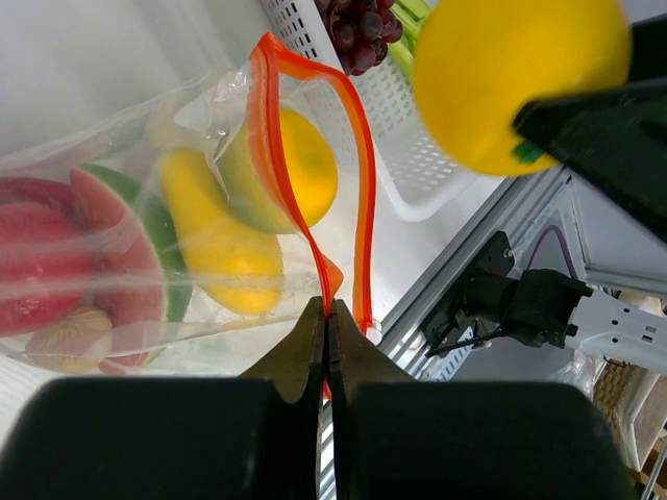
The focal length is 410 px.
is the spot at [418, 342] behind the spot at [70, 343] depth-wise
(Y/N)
Y

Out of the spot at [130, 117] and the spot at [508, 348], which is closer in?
Depth-wise, of the spot at [130, 117] and the spot at [508, 348], the nearer is the spot at [130, 117].

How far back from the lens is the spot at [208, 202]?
The distance between the lens and the spot at [208, 202] is 27.2 centimeters.

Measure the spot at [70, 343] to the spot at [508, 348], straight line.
Measured in 3D, the distance from the spot at [70, 343] to the spot at [508, 348] is 62.0 centimeters.

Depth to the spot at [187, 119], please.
The spot at [187, 119] lies at roughly 30.4 centimeters from the camera.

